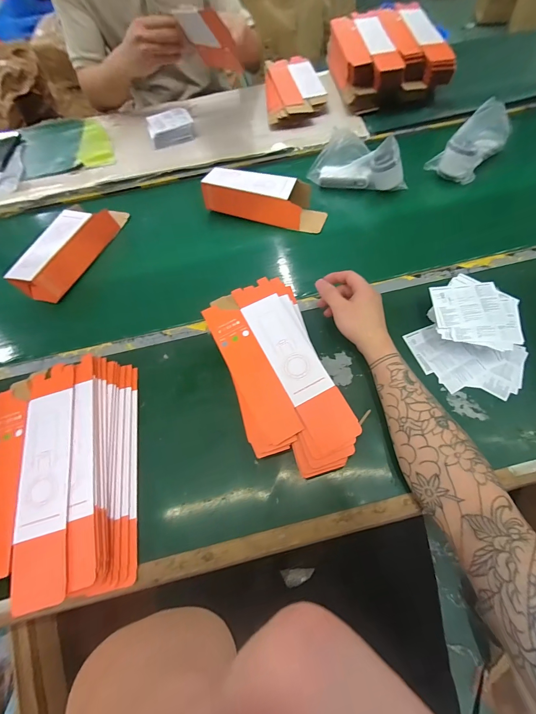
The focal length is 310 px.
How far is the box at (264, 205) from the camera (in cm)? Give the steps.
Edge pixels: (201, 187), (326, 214)
True size ≈ 25.5 cm
Size in the image = sqrt((326 - 201)^2 + (214 - 187)^2) = 128 px
Distance from the camera = focal length * true size / size in the image = 310 * 25.5 / 128 = 61.8 cm
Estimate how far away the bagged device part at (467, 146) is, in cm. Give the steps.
Edge pixels: (505, 106), (439, 176)
True size ≈ 19.9 cm
Size in the image = sqrt((505 - 439)^2 + (176 - 106)^2) = 96 px
Distance from the camera = focal length * true size / size in the image = 310 * 19.9 / 96 = 64.3 cm
